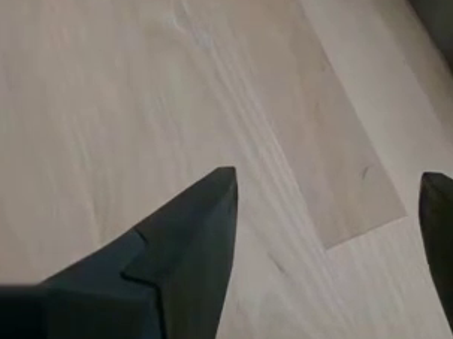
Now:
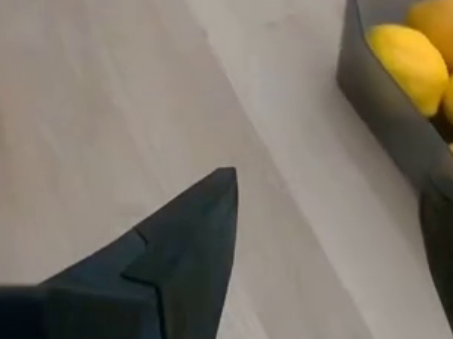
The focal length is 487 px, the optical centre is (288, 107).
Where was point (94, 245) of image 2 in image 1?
[120, 56]
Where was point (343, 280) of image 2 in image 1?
[361, 116]
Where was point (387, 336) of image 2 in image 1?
[399, 169]
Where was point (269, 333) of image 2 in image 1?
[289, 153]
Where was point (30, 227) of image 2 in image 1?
[56, 31]
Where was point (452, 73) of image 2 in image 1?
out of view
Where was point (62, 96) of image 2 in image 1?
out of view
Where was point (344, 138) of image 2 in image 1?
out of view
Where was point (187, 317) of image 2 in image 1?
on the gripper
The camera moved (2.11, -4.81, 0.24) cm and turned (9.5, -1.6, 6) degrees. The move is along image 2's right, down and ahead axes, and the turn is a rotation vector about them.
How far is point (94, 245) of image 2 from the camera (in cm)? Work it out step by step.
Match in image 1: (120, 56)
Lens distortion: small
Without the rotation = (120, 56) rotated by (-9.5, 1.6, -6) degrees = (135, 154)
Disparity in y = 154 − 245 = -91 px
Pixels from centre = 154 − 107 = 47 px
Depth = (focal length × move down − pixels from centre × move ahead) / disparity = (487 × (-4.81) − 47 × 0.24) / (-91) = (-2342.47 − 11.28) / (-91) = -2353.75 / (-91) = 25.9 cm
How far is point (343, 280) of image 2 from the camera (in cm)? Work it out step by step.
Match in image 1: (361, 116)
Lens distortion: small
Without the rotation = (361, 116) rotated by (-9.5, 1.6, -6) degrees = (381, 189)
Disparity in y = 189 − 280 = -91 px
Pixels from centre = 189 − 107 = 82 px
Depth = (focal length × move down − pixels from centre × move ahead) / disparity = (487 × (-4.81) − 82 × 0.24) / (-91) = (-2342.47 − 19.68) / (-91) = -2362.15 / (-91) = 26.0 cm
